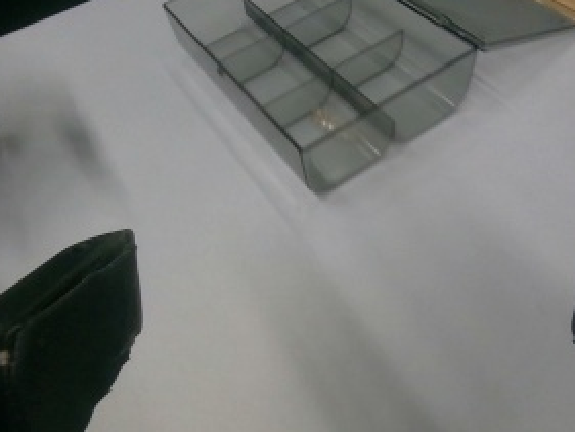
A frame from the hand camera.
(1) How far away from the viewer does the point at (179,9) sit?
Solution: 327 mm
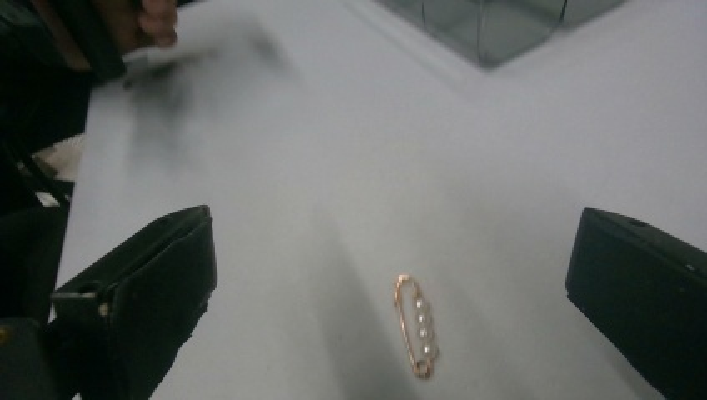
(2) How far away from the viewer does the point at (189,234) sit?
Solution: 77 mm
